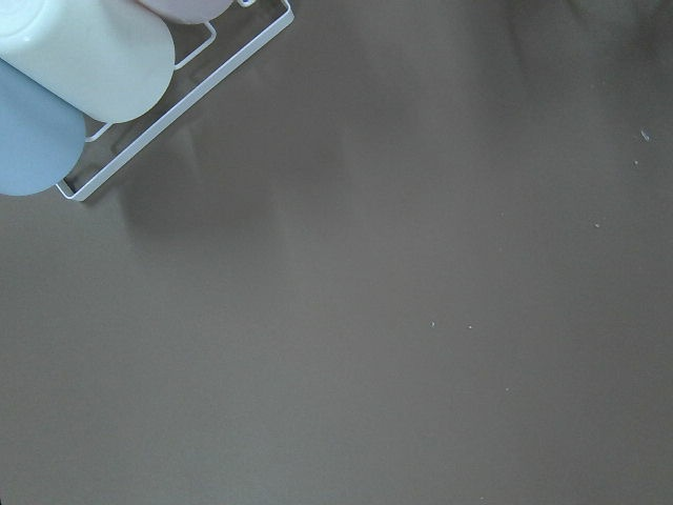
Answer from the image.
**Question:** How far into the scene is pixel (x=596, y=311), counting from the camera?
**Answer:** 13.8 in

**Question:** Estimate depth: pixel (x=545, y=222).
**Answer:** 14.0 in

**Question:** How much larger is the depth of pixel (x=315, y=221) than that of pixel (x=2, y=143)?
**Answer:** 4.4 in

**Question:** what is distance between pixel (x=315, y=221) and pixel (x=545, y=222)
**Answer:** 6.6 in

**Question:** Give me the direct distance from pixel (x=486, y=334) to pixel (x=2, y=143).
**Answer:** 12.8 in

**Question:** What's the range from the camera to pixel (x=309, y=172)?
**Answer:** 14.7 in

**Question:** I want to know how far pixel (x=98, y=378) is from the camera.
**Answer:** 15.2 in

